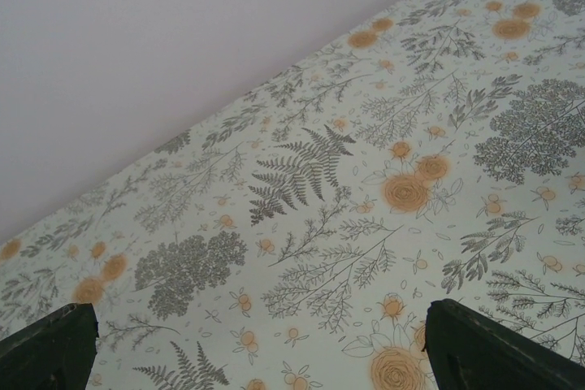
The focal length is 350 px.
Would you say the pale floral cloth at pixel x=379, y=191 is left or right of the gripper?
Answer: The answer is right.
From the fingertips, how far forward (along the gripper axis) is the pale floral cloth at pixel x=379, y=191?
Answer: 26.6 cm forward.
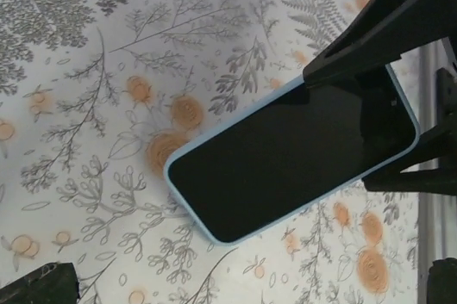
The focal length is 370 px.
Would you say the light blue case at pixel x=217, y=130 is left or right of the gripper?
Answer: The answer is left.
From the fingertips, how far forward (along the gripper axis) is the light blue case at pixel x=217, y=130?
Answer: 13.4 cm forward.
